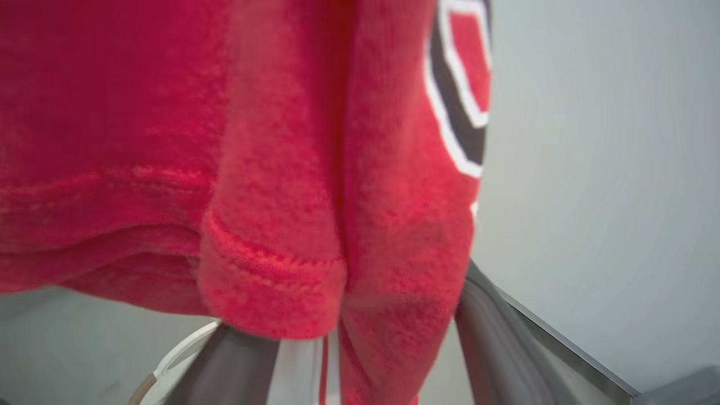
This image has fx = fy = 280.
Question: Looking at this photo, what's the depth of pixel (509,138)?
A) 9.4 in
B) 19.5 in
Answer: B) 19.5 in

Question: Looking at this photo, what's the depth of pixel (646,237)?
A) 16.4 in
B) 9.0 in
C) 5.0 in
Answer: A) 16.4 in

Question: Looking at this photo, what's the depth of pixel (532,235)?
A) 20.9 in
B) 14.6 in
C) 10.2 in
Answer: A) 20.9 in

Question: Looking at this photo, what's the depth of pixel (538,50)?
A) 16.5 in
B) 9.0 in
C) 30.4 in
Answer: A) 16.5 in

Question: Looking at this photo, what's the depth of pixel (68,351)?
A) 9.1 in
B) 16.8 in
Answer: B) 16.8 in

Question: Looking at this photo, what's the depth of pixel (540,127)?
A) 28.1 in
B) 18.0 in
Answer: B) 18.0 in

